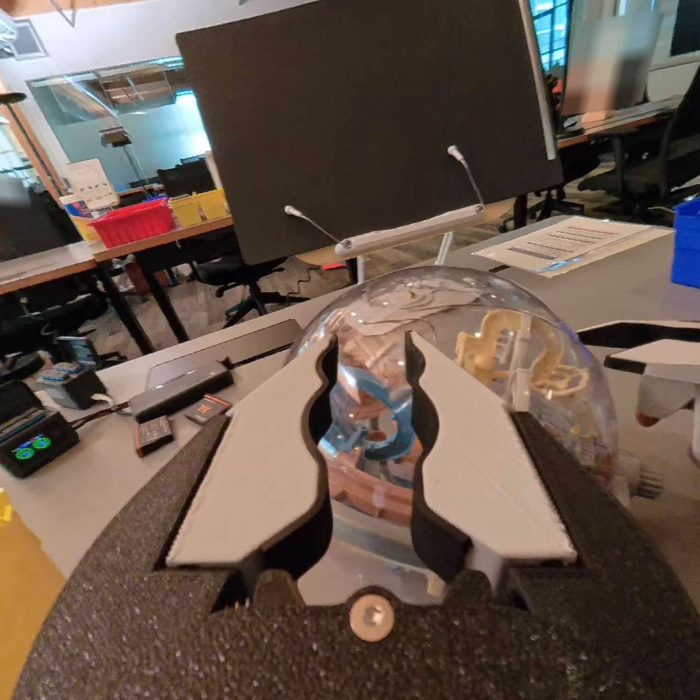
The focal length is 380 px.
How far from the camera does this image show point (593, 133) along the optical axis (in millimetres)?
2053

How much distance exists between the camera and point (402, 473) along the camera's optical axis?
151mm

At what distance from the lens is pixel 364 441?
0.510ft

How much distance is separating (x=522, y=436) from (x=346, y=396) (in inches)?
3.40

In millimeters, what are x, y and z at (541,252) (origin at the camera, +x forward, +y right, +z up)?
(723, 372, 184)

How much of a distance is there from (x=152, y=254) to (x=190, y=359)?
4.213 ft

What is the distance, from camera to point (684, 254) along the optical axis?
1.594ft

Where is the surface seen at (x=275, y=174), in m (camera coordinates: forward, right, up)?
(0.522, -0.096, 0.226)

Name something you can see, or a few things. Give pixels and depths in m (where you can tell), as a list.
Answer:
- grey table (94, 486): 0.423 m
- printed sheet (559, 236): 0.771 m
- clear plastic maze ball (500, 315)
- white stand (413, 231): 0.519 m

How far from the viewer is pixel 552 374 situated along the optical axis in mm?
157

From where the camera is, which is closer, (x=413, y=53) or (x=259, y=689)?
(x=259, y=689)

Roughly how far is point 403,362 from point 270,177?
17.69 inches

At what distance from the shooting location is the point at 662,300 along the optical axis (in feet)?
1.591

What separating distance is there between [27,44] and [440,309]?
754.0cm

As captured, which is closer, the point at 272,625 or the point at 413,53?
the point at 272,625

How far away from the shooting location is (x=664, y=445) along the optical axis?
29.4 centimetres

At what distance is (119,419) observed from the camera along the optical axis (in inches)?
21.24
